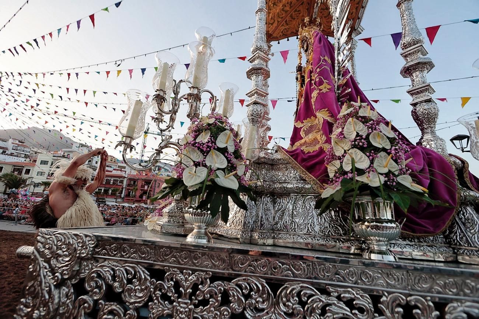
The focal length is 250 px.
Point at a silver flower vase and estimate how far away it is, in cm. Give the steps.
Pixel: (376, 227)
Endpoints: (368, 196), (385, 260)
Apparent size = √((385 - 368)² + (260 - 196)²) = 66 px
Physical size ≈ 29.4 cm
Depth = focal length × physical size / apparent size = 250 × 29.4 / 66 = 111.4 cm
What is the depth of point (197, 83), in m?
1.608
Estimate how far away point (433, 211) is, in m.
1.322
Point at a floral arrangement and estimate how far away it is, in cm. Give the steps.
Pixel: (368, 162)
Endpoints: (338, 115), (405, 211)
Apparent size = √((405 - 338)² + (211 - 115)²) = 117 px
Physical size ≈ 55.5 cm
Depth = focal length × physical size / apparent size = 250 × 55.5 / 117 = 118.6 cm
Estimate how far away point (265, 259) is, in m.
0.956
